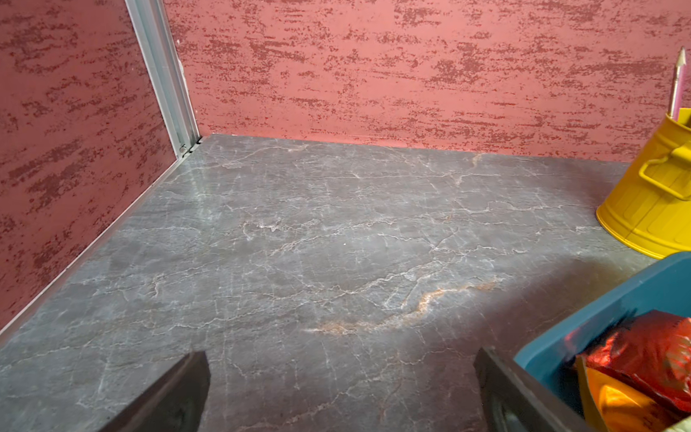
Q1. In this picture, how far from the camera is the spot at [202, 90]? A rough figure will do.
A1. roughly 44 cm

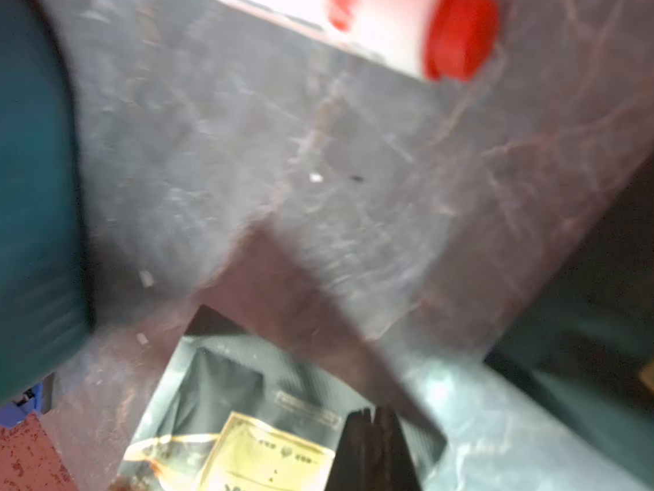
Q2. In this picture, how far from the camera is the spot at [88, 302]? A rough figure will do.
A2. roughly 25 cm

